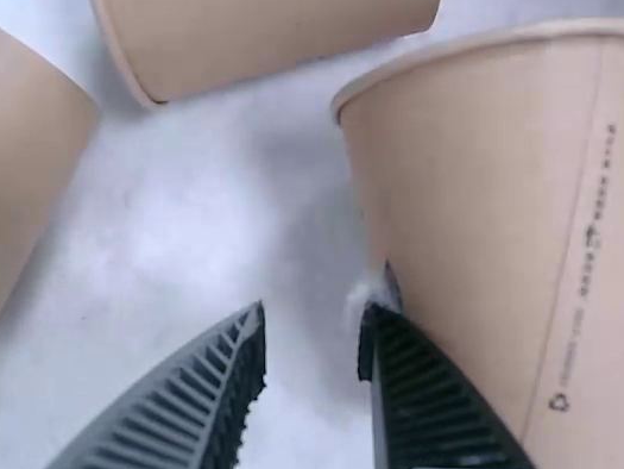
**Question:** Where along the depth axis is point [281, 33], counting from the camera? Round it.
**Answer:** ~14 cm.

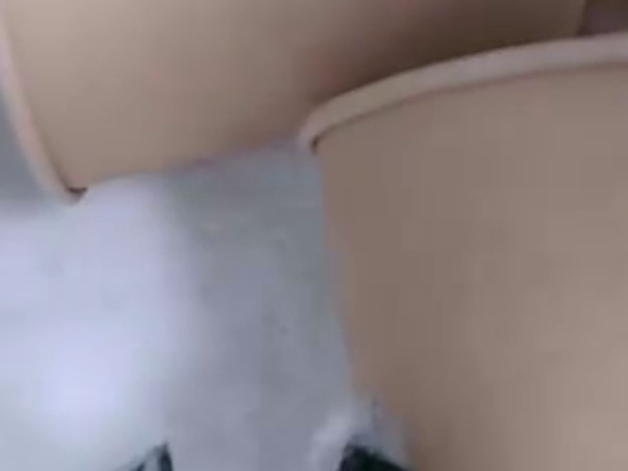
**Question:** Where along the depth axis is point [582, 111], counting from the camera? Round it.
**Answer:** ~11 cm.

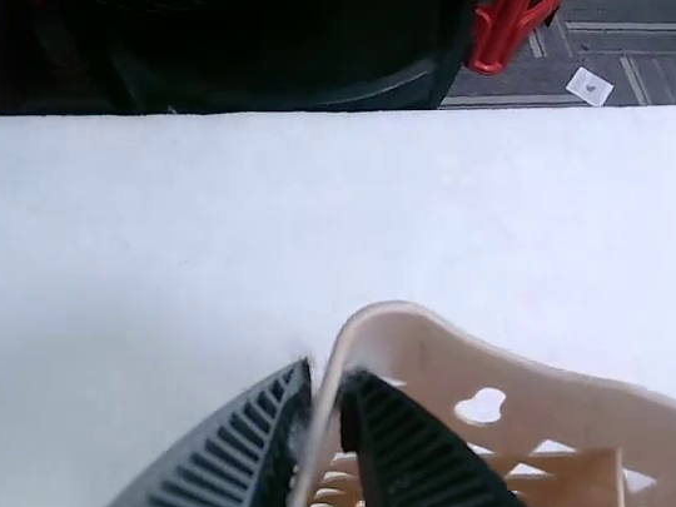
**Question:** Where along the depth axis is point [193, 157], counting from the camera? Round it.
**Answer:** ~25 cm.

